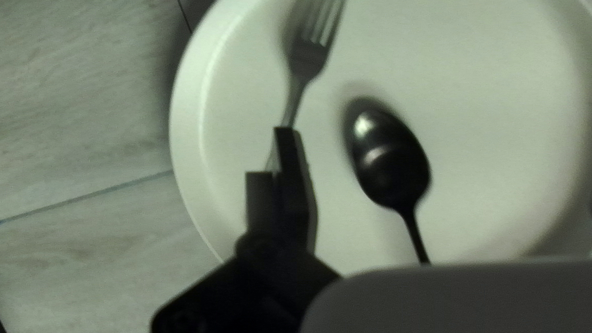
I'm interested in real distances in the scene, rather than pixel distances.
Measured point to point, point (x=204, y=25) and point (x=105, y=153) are 13.7cm apart.
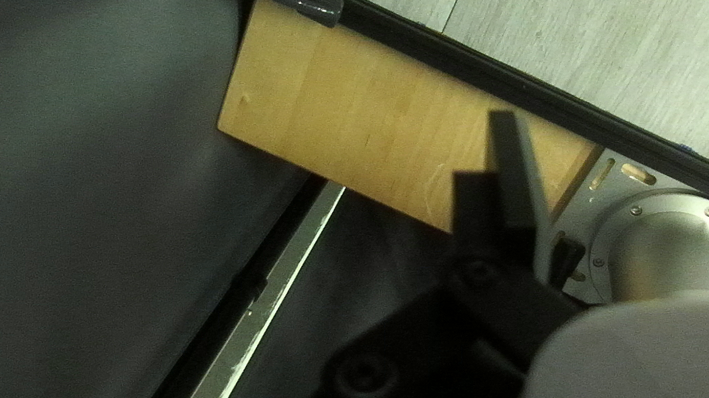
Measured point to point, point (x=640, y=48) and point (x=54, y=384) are 42.6cm apart.
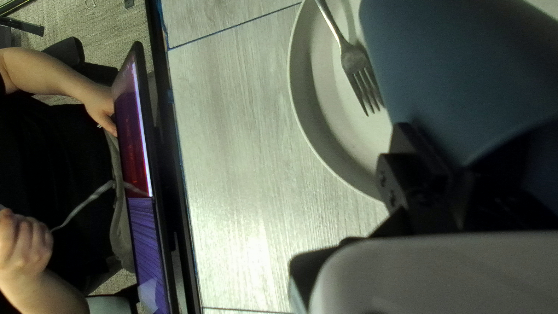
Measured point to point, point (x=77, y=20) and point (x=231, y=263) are 230.1cm apart.
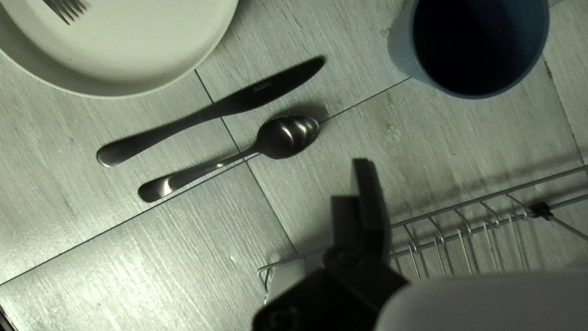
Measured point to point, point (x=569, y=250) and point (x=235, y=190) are 35.9cm apart.
